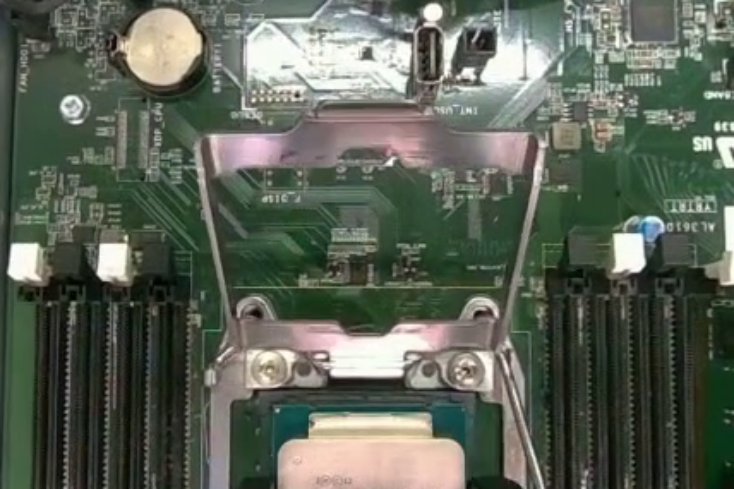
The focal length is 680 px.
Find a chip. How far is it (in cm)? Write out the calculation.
Position in the image: (654, 23)
Endpoints: (630, 18), (676, 18)
Apparent size = 676 - 630 = 46 px
True size ≈ 1.2 cm
Depth = focal length · true size / apparent size = 680 · 1.2 / 46 = 17.7 cm
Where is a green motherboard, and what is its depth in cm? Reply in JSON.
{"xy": [700, 90], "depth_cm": 16.8}
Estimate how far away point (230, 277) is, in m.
0.17
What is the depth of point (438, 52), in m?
0.16
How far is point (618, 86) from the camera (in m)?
0.17
